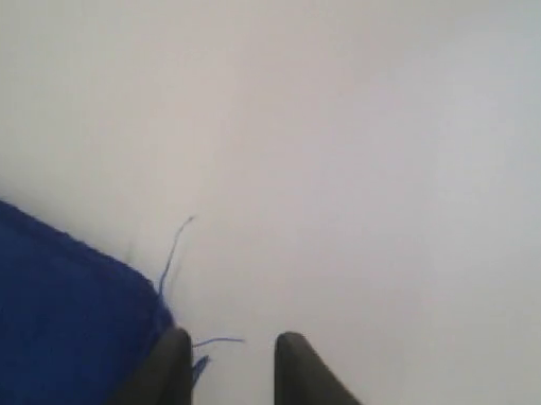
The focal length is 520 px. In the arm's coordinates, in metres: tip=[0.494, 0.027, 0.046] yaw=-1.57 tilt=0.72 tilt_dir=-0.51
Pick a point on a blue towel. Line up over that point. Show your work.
Blue towel: at (23, 326)
Going straight down, the gripper lands at: (172, 369)
Gap right in the picture ≈ -0.042 m
Gap up in the picture ≈ 0.010 m
Picture right, in the arm's axes = (cos(yaw), sin(yaw)) = (cos(-1.57), sin(-1.57)) = (0.001, -1.000)
Picture up, in the arm's axes = (-sin(yaw), cos(yaw)) = (1.000, 0.001)
Move = gap right × picture right + gap up × picture up = -0.042 × (0.001, -1.000) + 0.010 × (1.000, 0.001) = (0.010, 0.042) m
Goal = tip + move = (0.494, 0.027) + (0.010, 0.042) = (0.504, 0.069) m
Distance to move = √(0.010² + 0.042²) = 0.043 m
Lined up to begin with (within 0.02 m)? 0.043 ≥ 0.02, so no
